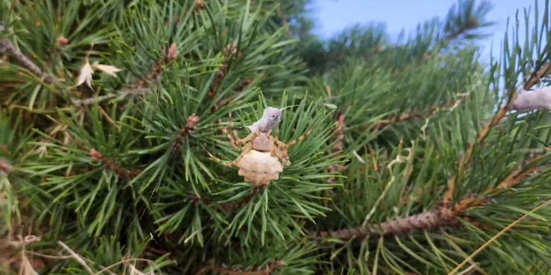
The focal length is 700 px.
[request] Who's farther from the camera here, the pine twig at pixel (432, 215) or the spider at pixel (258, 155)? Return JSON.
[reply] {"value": "pine twig"}
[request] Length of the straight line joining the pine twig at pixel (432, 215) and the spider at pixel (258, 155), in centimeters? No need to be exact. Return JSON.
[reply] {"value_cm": 8}
